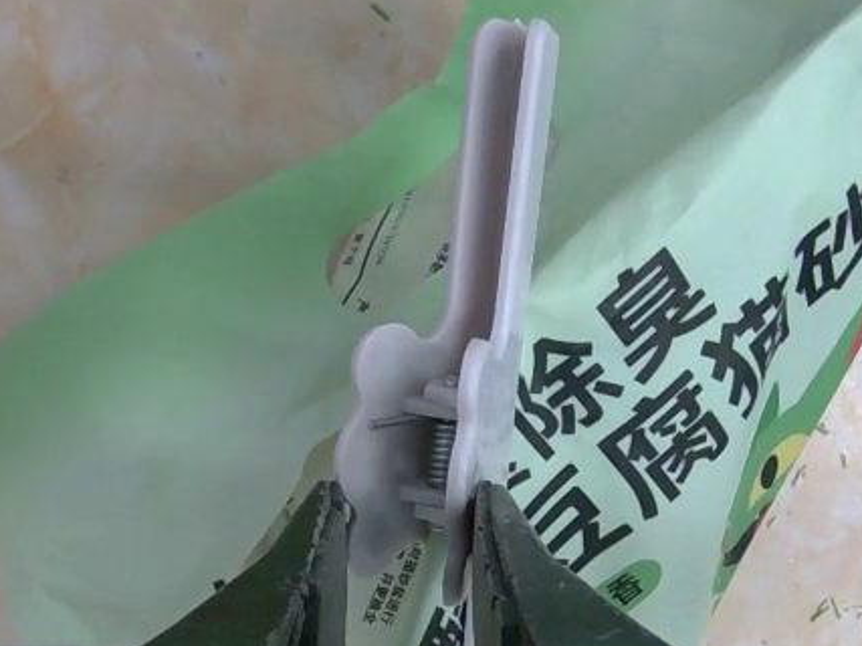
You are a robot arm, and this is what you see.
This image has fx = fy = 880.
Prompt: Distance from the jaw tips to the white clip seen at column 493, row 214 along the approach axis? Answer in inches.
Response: about 1.6 in

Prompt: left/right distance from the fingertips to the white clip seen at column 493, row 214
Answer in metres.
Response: right: 0.014 m

